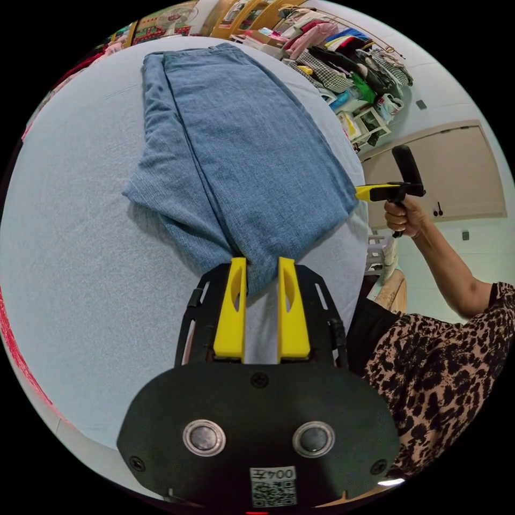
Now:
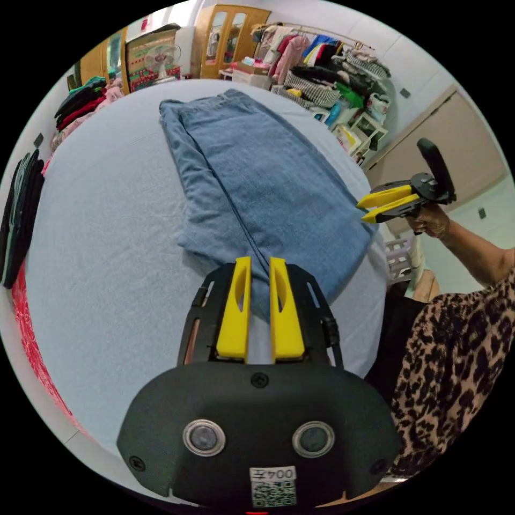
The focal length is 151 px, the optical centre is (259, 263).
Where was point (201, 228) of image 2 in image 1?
[151, 174]
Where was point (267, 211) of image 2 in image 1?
[238, 162]
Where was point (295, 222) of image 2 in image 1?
[270, 181]
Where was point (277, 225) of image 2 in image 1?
[247, 180]
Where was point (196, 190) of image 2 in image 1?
[155, 130]
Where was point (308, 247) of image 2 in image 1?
[282, 212]
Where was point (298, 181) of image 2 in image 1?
[282, 138]
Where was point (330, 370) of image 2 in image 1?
on the gripper
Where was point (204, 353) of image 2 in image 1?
on the gripper
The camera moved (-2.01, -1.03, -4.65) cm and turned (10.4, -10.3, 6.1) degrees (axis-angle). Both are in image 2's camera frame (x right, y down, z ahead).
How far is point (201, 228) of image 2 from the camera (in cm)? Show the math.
Same point in image 1: (151, 174)
Lens distortion: too large to triangulate
Estimated depth ≈ 19.6 cm
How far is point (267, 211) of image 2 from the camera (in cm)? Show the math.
Same point in image 1: (238, 162)
Lens distortion: too large to triangulate
Estimated depth ≈ 23.6 cm
